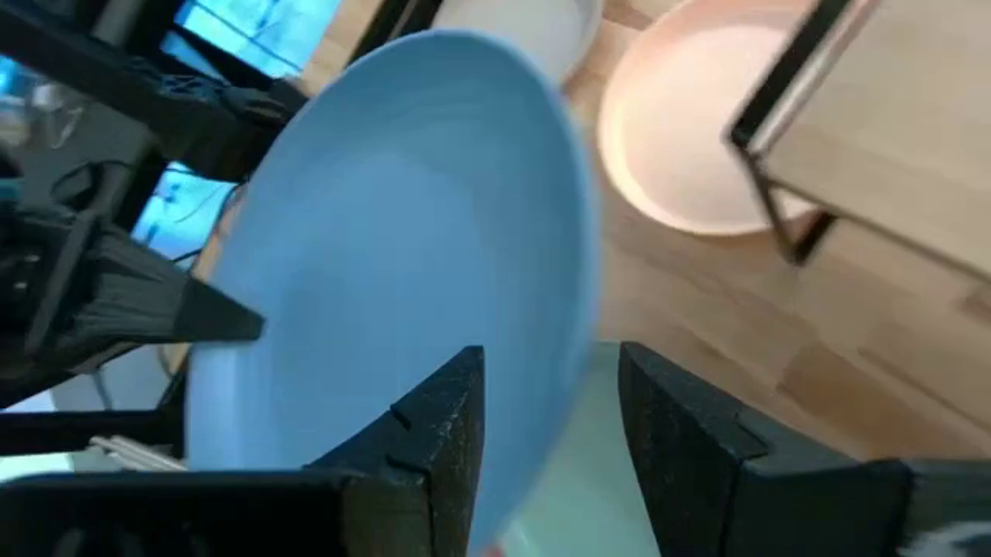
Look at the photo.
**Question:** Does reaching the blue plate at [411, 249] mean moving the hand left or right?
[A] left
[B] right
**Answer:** A

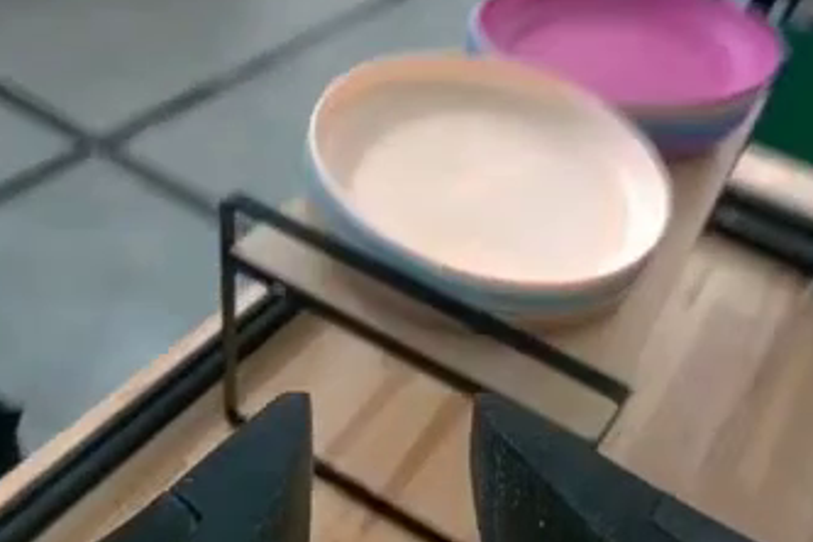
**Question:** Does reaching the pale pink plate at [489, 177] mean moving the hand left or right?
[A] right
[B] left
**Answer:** A

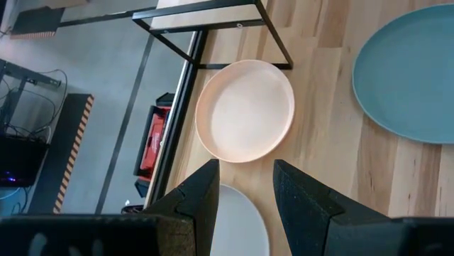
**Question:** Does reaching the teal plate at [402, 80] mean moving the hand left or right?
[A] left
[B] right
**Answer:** B

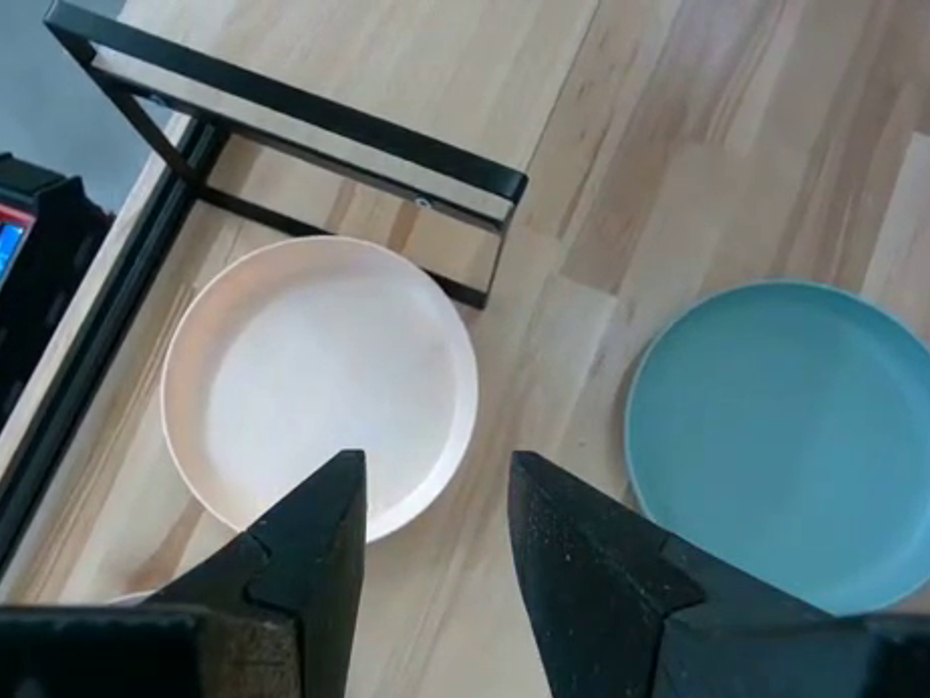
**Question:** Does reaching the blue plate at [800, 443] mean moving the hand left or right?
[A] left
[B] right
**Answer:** B

